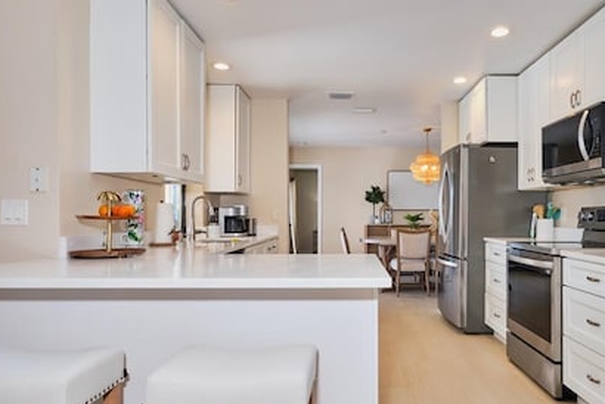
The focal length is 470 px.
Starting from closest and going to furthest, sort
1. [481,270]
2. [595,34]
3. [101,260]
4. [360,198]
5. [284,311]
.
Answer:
[284,311], [101,260], [595,34], [481,270], [360,198]

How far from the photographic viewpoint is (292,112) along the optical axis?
225 inches

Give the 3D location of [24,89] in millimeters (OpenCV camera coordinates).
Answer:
(-1194, -492, 2226)

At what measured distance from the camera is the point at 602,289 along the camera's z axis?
2.04 meters

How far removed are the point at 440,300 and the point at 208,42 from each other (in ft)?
10.5

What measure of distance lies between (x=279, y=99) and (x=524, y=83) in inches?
96.4

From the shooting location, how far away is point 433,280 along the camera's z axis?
21.3 feet

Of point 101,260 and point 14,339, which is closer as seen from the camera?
point 14,339

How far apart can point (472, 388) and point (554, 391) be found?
1.49ft

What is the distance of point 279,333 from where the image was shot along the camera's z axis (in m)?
1.68

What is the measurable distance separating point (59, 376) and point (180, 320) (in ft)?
1.54

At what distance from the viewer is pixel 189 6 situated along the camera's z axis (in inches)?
110

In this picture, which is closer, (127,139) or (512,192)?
(127,139)

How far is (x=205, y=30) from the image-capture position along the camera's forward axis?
3162 mm

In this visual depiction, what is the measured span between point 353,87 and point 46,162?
2908 millimetres

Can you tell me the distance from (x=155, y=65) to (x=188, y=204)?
2426mm

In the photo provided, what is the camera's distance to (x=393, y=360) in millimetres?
3311

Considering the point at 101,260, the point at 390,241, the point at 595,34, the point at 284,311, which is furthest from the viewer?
the point at 390,241

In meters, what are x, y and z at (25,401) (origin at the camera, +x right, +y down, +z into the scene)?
(-0.68, 0.50, 1.28)

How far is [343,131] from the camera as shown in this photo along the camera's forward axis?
23.0 feet

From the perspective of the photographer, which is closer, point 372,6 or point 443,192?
point 372,6

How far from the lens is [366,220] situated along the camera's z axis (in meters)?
8.67

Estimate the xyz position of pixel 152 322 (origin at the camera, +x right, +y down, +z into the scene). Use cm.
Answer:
(-51, 42, 174)
